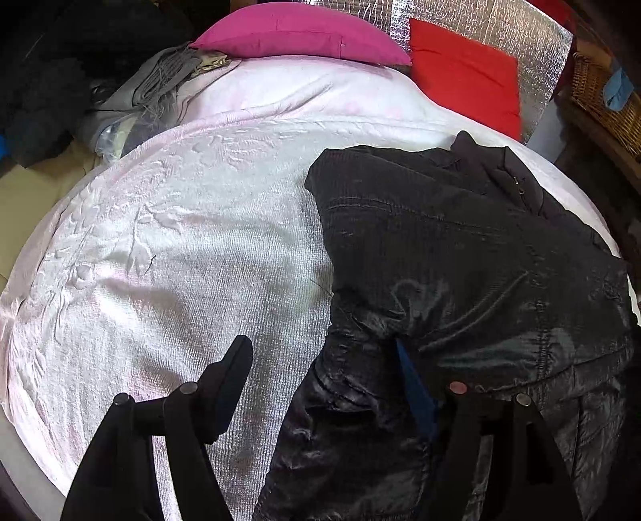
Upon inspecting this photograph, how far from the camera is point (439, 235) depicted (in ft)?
0.428

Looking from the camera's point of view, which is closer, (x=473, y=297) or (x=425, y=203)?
(x=473, y=297)

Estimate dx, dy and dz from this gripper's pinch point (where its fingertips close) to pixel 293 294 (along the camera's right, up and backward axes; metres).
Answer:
(-0.016, 0.022, -0.026)

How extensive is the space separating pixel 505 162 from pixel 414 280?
0.326 m

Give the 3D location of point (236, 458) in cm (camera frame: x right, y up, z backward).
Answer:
(-4.4, -9.9, -10.0)

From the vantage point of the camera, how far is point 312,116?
1.091 feet

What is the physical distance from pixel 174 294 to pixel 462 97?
2.501 ft

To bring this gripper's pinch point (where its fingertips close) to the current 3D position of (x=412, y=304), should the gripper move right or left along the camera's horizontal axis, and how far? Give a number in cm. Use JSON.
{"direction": "right", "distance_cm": 4.6}

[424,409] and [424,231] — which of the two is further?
[424,231]

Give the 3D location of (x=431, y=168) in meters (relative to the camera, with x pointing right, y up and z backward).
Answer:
(0.120, 0.113, -0.225)

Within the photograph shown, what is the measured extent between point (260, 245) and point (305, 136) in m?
0.196

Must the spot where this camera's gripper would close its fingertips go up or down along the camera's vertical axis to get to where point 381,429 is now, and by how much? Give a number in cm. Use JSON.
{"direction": "down", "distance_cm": 4.0}

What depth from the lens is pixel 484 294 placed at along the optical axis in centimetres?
11.1

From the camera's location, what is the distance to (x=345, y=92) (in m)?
0.336

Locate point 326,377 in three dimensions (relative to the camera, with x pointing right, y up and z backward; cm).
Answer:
(0.4, -4.7, -10.7)

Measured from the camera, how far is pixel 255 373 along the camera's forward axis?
0.128 m

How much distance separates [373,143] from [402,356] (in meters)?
0.283

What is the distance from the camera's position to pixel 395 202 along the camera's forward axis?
0.144 m

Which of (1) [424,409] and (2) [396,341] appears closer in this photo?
(1) [424,409]

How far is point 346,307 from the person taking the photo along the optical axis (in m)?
0.121

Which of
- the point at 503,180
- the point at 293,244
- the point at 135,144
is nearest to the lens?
the point at 293,244

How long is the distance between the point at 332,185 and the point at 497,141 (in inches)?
19.22

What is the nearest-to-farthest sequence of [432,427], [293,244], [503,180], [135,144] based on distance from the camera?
[432,427], [293,244], [503,180], [135,144]

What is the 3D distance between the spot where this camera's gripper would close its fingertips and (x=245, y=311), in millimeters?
50

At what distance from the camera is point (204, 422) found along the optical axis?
6.2cm

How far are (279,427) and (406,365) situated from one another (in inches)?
2.99

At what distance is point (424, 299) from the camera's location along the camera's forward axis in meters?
0.113
